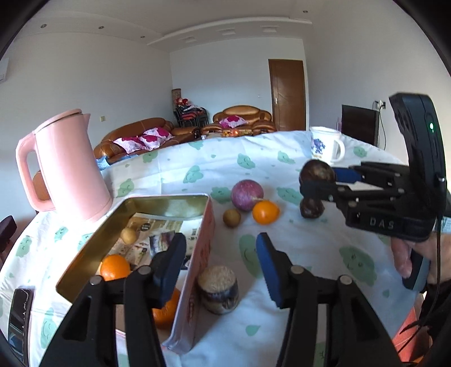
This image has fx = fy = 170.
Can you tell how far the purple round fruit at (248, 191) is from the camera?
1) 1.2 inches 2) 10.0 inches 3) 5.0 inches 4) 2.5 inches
2
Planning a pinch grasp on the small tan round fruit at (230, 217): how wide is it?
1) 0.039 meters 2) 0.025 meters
2
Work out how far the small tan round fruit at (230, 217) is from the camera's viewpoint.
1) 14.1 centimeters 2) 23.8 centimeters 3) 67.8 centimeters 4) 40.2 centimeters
2
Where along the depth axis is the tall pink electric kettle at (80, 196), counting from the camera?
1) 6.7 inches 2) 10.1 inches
2
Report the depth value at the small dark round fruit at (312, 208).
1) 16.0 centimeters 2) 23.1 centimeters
2
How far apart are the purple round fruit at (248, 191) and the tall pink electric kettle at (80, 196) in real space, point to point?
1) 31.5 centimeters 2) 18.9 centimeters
1
